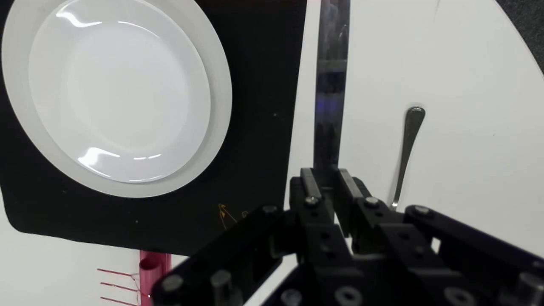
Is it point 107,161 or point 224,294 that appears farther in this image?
point 107,161

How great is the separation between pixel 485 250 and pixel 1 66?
441 millimetres

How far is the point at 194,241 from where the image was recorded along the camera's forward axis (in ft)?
1.301

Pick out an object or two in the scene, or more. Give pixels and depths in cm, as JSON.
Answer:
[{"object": "large plate", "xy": [221, 97], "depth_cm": 30.6}, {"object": "small plate", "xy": [128, 85], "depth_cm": 32.1}, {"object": "knife", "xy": [329, 93], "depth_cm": 16.1}, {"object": "fork", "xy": [412, 128], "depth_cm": 33.2}, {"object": "black mat", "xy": [255, 149], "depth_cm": 34.9}]

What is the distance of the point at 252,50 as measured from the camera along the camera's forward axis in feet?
1.021

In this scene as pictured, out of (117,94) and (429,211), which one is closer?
(429,211)

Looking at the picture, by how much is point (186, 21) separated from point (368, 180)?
0.253 m

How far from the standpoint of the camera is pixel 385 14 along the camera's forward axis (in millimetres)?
295

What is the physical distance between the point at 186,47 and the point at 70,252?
32.7cm

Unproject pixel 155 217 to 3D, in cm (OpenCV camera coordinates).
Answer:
(-14.7, 8.0, 38.8)

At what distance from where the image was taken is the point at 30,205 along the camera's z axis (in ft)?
1.296

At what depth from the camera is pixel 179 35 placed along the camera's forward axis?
28.7cm

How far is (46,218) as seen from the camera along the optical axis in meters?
0.401

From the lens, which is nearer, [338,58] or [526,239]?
[338,58]

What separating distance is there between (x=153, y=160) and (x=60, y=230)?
18.4 cm

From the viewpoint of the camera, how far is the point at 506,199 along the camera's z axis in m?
0.357

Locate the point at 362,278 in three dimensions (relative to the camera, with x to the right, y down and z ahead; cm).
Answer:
(2.3, 3.2, 7.9)

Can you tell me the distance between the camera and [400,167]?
13.68 inches
